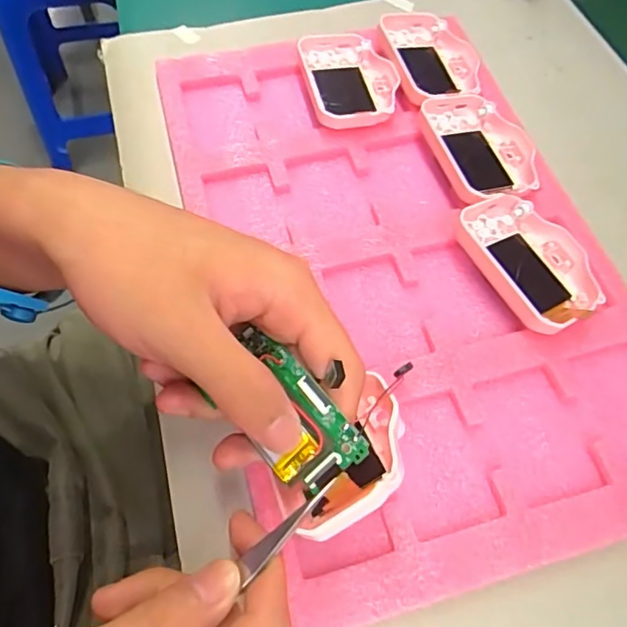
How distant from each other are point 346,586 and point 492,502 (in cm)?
8.0

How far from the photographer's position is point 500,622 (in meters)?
0.239

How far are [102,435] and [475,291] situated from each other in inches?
11.10

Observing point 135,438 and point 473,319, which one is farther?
point 135,438

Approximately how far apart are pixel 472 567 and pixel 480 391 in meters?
0.086

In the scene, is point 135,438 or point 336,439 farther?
point 135,438

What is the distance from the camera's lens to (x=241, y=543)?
0.213 metres

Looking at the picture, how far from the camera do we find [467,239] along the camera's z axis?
0.303 m

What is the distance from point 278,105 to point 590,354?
0.841 ft

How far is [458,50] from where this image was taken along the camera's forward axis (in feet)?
1.301

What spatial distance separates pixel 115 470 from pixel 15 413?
8.1cm

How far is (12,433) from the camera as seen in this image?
38.1 centimetres

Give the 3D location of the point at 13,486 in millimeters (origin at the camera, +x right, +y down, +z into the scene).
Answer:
(-188, 108, 344)

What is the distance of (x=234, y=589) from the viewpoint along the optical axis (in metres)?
0.198

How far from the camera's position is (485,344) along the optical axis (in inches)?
11.53

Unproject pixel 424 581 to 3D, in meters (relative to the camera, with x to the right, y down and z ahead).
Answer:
(0.048, 0.116, 0.236)

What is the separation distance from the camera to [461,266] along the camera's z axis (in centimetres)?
32.4

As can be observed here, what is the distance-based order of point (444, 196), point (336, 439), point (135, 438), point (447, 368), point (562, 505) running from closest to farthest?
point (336, 439) < point (562, 505) < point (447, 368) < point (444, 196) < point (135, 438)

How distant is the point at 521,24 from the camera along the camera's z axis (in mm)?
440

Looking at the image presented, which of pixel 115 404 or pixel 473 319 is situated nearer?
pixel 473 319

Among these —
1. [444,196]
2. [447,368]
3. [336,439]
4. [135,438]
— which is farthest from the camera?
[135,438]

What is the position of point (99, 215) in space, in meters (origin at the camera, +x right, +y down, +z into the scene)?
(-0.081, -0.037, 0.207)

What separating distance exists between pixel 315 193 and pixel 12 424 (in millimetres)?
261
